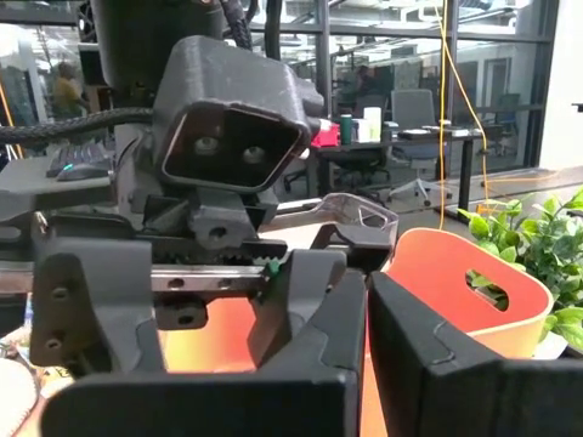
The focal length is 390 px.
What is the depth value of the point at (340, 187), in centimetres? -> Depth: 354.2cm.
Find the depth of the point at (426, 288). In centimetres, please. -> That's 39.8cm.
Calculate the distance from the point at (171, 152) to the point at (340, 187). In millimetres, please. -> About 3438mm.
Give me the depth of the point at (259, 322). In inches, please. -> Depth: 7.0in.
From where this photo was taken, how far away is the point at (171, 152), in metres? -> That's 0.150m.
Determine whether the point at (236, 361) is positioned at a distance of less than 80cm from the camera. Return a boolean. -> true
